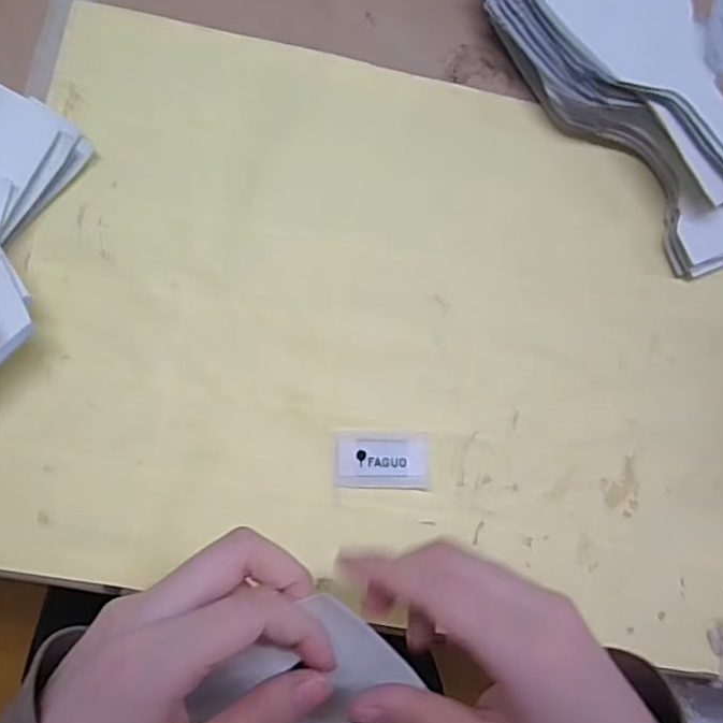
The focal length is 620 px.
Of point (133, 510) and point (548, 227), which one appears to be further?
point (548, 227)

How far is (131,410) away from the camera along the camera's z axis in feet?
1.075

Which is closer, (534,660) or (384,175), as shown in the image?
(534,660)

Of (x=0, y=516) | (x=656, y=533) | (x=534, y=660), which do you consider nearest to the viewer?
(x=534, y=660)

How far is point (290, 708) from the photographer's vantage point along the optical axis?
215 mm

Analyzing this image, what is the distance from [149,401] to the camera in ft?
1.082

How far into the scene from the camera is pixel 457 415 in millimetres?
352

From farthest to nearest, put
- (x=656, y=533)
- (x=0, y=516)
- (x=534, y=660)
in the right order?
(x=656, y=533), (x=0, y=516), (x=534, y=660)

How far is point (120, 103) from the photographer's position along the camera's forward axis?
0.357 metres

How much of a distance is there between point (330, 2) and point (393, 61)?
0.172 ft

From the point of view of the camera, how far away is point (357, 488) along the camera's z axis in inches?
13.28

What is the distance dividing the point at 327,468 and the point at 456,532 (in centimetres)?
7.9

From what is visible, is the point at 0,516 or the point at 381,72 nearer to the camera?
the point at 0,516

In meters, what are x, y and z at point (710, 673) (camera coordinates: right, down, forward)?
(0.193, 0.173, 0.345)

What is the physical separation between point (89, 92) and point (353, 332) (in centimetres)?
20.2

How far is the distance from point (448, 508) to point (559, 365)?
105mm

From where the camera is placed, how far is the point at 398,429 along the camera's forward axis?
1.137 feet

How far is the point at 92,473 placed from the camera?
1.048 feet

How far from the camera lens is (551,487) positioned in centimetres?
35.2

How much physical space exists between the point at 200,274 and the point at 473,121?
185mm

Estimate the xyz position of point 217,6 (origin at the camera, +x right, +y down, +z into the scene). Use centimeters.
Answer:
(-8.6, -21.0, 37.5)

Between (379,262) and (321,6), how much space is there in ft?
0.529

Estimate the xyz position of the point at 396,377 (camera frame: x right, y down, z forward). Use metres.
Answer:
(0.020, 0.010, 0.353)
